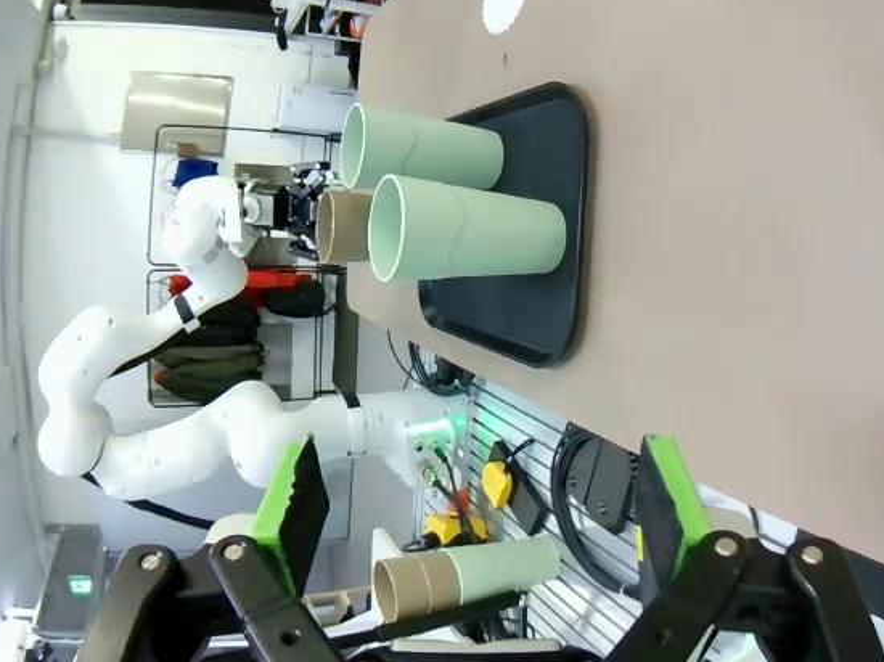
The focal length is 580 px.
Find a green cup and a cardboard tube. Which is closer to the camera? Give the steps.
Green cup: pixel (433, 228), depth ≈ 44.1 cm
Cardboard tube: pixel (343, 212), depth ≈ 62.0 cm
Depths: 44.1 < 62.0
Answer: green cup
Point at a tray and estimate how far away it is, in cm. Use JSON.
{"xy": [521, 317], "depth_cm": 57.6}
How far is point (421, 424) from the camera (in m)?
0.99
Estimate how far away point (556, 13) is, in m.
0.52
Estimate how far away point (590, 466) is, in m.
0.68
